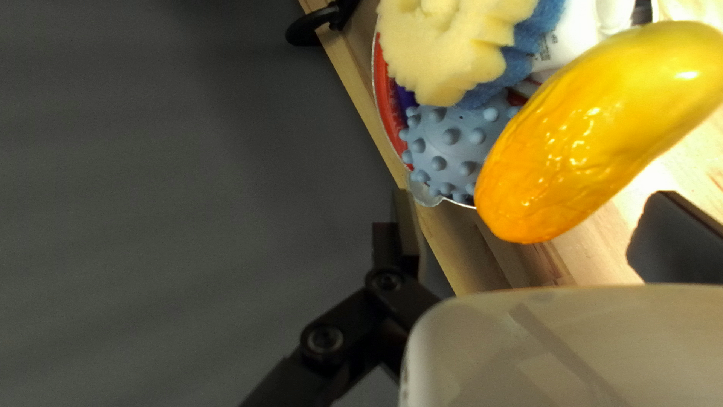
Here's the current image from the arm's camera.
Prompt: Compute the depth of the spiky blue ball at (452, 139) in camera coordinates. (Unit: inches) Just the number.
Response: 8.6

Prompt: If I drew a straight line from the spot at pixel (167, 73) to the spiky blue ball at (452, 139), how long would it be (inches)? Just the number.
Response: 15.2

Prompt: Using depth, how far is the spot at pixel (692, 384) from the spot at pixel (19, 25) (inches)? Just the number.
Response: 22.0

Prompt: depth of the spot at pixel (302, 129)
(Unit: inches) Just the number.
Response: 20.8

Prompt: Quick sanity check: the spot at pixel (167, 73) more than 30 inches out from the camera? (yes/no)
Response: no

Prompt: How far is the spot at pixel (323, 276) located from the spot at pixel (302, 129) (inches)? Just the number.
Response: 7.8

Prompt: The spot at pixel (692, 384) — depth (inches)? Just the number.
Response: 2.4

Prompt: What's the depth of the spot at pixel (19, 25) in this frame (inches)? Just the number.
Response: 15.7

